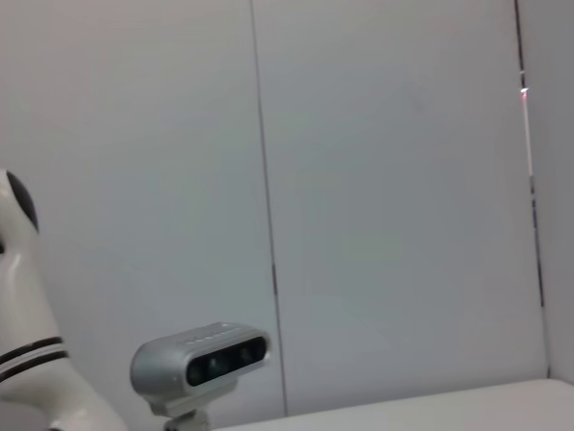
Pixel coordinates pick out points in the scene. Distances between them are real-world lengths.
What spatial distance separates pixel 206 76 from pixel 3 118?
0.29m

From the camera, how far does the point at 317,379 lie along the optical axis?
0.90 metres

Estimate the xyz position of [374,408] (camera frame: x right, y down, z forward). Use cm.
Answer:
(13.2, 29.2, 88.1)

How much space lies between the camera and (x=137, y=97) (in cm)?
84.8

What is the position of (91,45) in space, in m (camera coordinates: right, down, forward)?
(-0.277, -0.241, 0.837)

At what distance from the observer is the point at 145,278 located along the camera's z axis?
857 millimetres

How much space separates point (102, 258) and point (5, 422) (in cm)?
26.0

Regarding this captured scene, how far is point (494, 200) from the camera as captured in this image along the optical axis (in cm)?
92.8

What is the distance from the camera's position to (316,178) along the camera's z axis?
890mm

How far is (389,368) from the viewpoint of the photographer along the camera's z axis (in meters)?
0.92

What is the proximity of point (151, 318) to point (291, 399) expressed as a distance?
0.25m

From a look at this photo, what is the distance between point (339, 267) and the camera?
0.90m

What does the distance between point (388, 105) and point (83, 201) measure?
0.48 meters

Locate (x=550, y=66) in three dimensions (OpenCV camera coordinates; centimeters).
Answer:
(38.8, -21.9, 86.6)

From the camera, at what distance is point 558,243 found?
897mm

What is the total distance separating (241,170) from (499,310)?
0.47 metres

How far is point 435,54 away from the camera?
907 millimetres

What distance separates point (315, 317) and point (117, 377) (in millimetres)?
304
